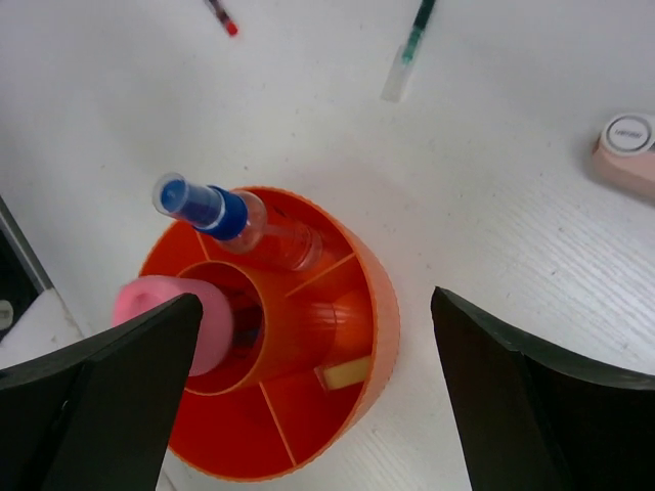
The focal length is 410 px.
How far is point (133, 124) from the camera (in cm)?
39.3
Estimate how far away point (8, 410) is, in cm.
6.2
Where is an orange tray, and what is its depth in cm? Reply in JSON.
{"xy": [258, 416], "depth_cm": 23.1}
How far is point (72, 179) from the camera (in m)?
0.409
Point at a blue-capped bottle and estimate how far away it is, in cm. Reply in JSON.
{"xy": [251, 229], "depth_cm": 19.1}
